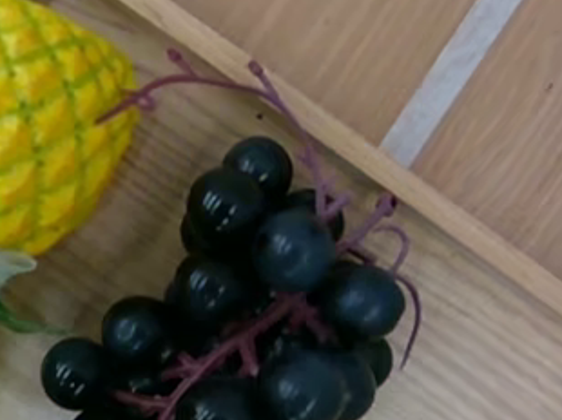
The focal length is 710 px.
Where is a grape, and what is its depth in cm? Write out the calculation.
Position in the image: (227, 402)
Edges: (174, 419), (256, 419)
Size in pixels = 256 - 174 = 82 px
True size ≈ 2.0 cm
Distance = focal length · true size / size in pixels = 710 · 2.0 / 82 = 17.3 cm
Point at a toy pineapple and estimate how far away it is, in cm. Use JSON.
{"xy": [0, 120], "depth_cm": 16.0}
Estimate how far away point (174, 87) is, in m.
0.21
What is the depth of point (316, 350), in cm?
17.6
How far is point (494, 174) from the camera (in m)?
0.22
